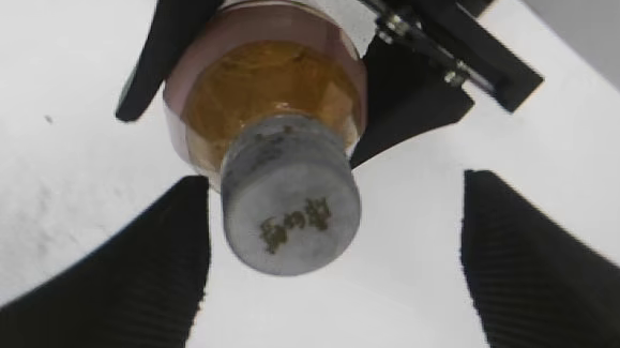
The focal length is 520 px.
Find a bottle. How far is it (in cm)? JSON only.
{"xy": [265, 93], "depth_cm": 13.7}
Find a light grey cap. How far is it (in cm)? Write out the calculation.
Pixel: (289, 188)
Endpoints: (283, 116), (297, 274)
Span in pixels = √((297 − 283)² + (274 − 116)²) = 159 px
Actual span ≈ 3.5 cm
Depth = focal length × actual span / span in pixels = 520 × 3.5 / 159 = 11.4 cm
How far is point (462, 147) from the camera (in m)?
0.38
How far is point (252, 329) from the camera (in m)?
0.38
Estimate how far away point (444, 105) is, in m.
0.17
